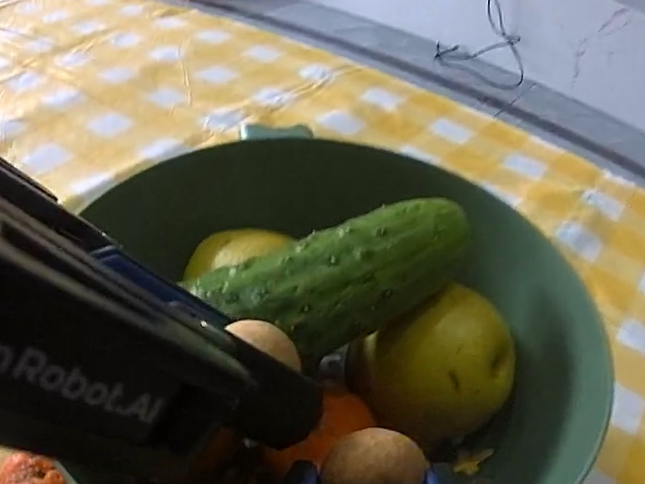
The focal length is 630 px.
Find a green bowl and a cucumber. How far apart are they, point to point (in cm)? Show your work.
Green bowl: at (297, 187), depth ~ 26.0 cm
Cucumber: at (343, 281), depth ~ 19.3 cm
Offset in the image plane ~ 5.1 cm
Depth offset = 26.0 - 19.3 = 6.7 cm
Total distance = sqrt(offset in the image plane**2 + depth offset**2) = sqrt(5.1**2 + 6.7**2) = 8.4 cm
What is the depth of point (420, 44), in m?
1.577
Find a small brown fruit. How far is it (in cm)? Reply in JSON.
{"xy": [371, 473], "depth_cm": 13.5}
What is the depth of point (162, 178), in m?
0.233
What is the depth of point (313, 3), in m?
1.703
